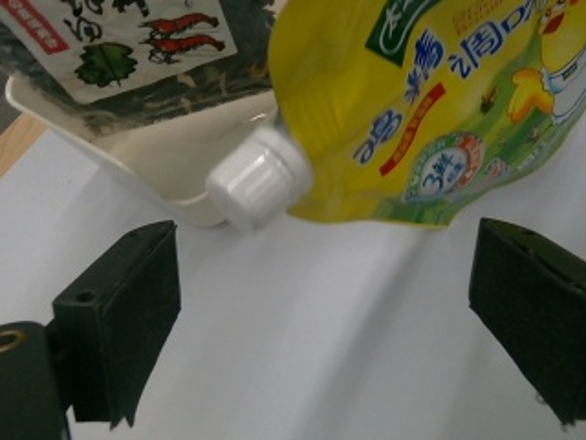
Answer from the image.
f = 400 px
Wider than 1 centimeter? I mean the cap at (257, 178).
yes
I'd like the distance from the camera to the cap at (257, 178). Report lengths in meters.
From the viewpoint of this photo, the cap at (257, 178) is 0.094 meters away.
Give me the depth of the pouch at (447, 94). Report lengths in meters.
From the viewpoint of this photo, the pouch at (447, 94) is 0.136 meters away.
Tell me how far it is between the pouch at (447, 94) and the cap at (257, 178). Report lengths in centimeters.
The segment joining the pouch at (447, 94) and the cap at (257, 178) has a length of 8.3 centimeters.
